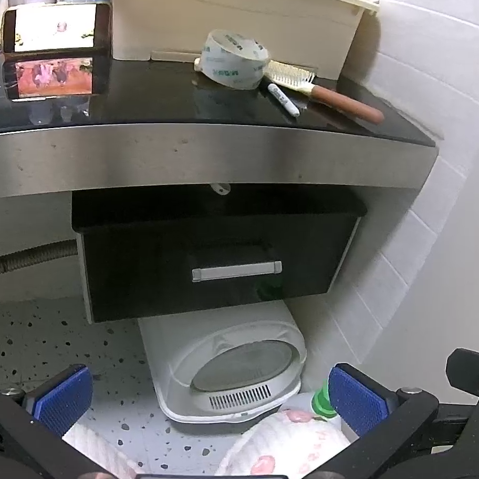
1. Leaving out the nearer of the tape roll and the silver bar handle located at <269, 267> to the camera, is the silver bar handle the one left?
yes
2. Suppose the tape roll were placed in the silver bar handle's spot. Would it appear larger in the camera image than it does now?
no
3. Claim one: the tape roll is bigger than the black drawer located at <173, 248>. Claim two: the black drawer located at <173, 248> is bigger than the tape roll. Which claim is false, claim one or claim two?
claim one
